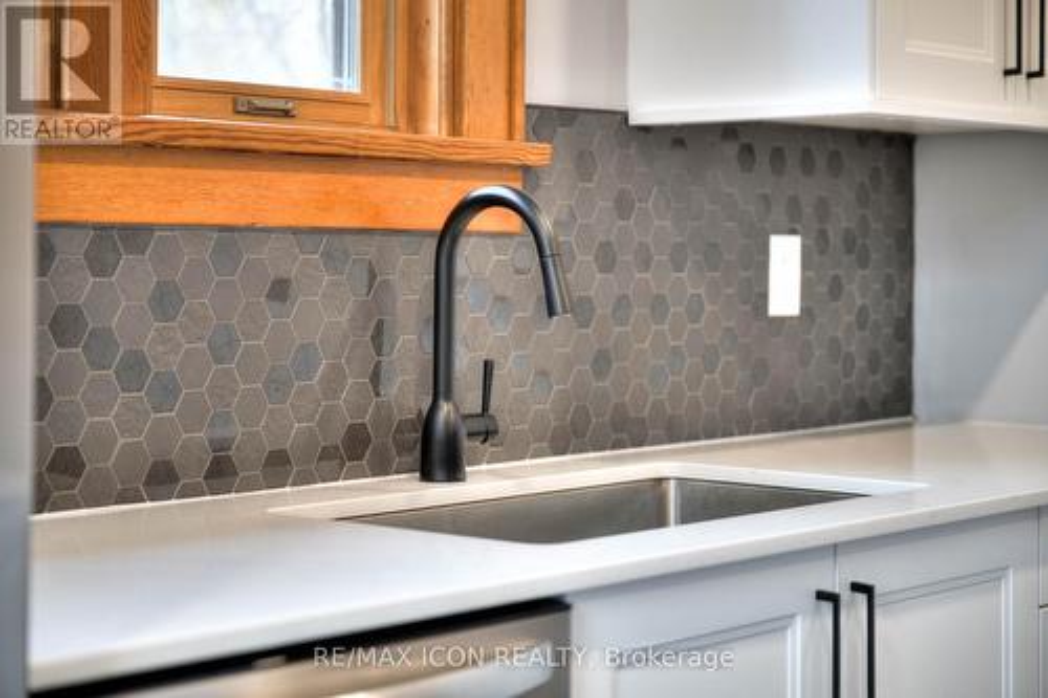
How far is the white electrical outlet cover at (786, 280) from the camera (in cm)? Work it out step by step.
Endpoints: (784, 234), (784, 317)
Real span ≈ 14.7 cm
Span in the image = 317 − 234 = 83 px
Focal length ≈ 1630 px
Distance from the camera = focal length × real span / span in the image = 1630 × 14.7 / 83 = 288.7 cm
